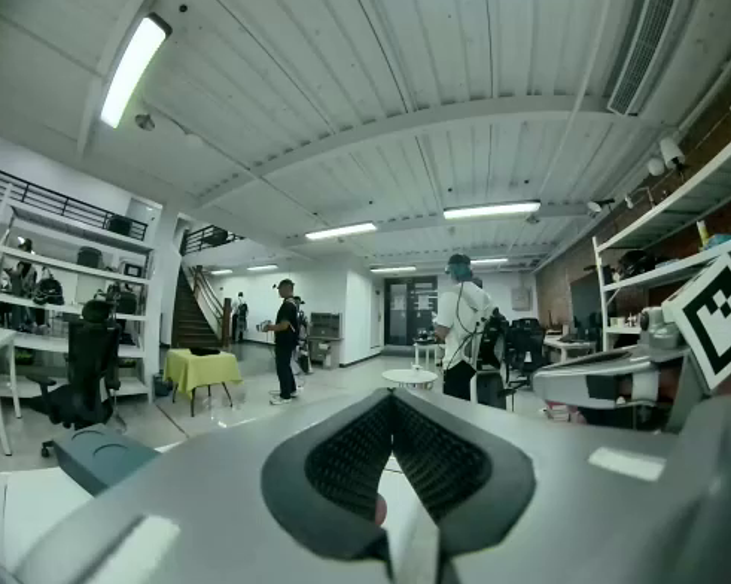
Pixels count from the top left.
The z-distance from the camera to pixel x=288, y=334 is 2.89m.
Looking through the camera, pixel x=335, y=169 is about 2.45m away.
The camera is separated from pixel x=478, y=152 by 1.95m.
